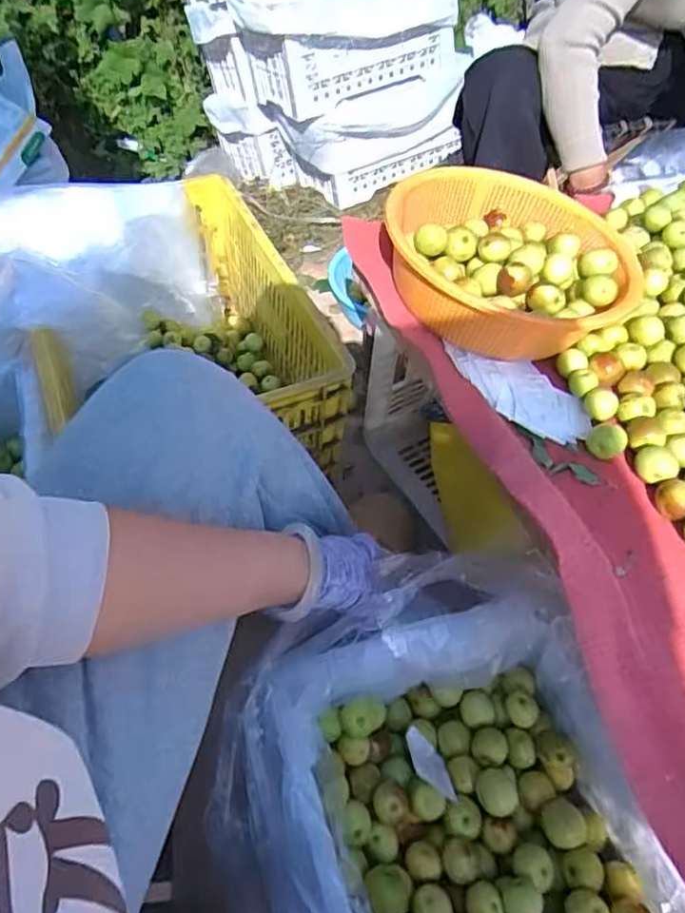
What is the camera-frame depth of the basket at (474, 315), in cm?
66.7
